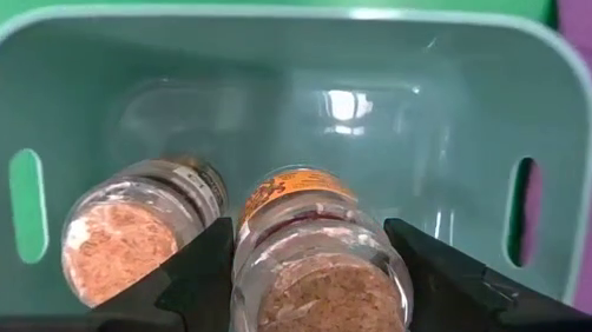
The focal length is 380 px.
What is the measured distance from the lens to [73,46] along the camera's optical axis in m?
0.10

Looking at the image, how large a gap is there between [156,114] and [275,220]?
0.08 metres

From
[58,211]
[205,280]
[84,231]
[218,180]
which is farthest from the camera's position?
[218,180]

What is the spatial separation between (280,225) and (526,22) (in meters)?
0.07

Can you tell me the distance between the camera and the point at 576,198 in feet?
0.33

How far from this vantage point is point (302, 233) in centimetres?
8.3

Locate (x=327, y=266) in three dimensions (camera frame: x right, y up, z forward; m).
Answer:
(0.006, -0.020, 0.075)

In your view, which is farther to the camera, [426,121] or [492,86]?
[426,121]

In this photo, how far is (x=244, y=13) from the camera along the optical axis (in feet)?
0.28

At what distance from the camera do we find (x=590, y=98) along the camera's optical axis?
0.308ft

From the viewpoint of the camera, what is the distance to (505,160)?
12.9 centimetres

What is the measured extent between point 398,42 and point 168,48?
6.8 centimetres

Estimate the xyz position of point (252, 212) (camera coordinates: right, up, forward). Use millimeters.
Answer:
(-12, -12, 101)

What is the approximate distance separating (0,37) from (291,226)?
0.260 ft

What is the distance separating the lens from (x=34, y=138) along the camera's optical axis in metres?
0.11

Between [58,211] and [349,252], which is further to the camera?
[58,211]

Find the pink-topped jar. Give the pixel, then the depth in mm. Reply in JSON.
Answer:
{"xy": [322, 271], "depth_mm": 74}

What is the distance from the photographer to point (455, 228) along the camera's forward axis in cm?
15.1
